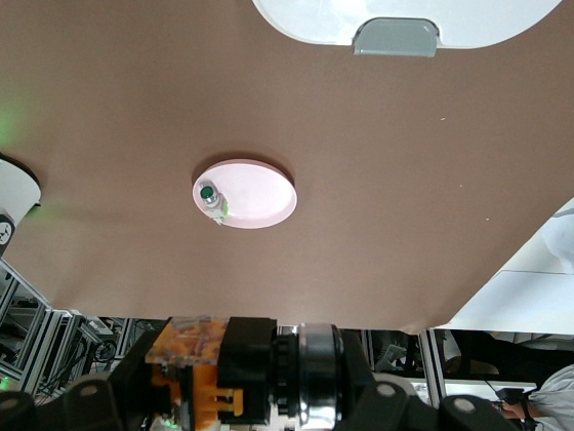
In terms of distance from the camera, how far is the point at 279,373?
0.423 feet

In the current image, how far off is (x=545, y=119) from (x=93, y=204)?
29.78 inches

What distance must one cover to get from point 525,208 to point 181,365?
2.516 feet

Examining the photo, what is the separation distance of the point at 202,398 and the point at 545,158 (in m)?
0.674

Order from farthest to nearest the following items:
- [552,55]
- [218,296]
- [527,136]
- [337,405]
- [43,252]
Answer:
1. [218,296]
2. [43,252]
3. [527,136]
4. [552,55]
5. [337,405]

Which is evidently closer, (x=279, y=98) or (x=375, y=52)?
(x=375, y=52)

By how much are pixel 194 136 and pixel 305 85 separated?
189 mm

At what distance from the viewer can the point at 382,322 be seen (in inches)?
46.59

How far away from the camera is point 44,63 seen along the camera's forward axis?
1.628ft

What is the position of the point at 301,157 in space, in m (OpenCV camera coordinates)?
(0.023, -0.092, 0.629)

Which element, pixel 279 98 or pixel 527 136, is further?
pixel 527 136

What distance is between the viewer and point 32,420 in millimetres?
102

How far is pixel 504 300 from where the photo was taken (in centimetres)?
104.9

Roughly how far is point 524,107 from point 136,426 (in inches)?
23.60

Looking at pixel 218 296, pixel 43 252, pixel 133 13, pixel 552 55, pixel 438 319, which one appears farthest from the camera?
pixel 438 319

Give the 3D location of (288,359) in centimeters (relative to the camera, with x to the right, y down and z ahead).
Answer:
(0.0, 4.7, 13.1)

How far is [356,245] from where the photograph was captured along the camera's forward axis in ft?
2.758

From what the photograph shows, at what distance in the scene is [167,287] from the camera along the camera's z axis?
102.2cm

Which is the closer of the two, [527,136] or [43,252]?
[527,136]

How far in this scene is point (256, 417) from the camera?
124 millimetres

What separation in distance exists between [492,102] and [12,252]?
100.7 centimetres

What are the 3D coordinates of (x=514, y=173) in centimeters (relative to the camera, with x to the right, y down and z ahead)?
(36.9, -6.8, 65.3)

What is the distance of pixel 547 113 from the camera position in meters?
0.553
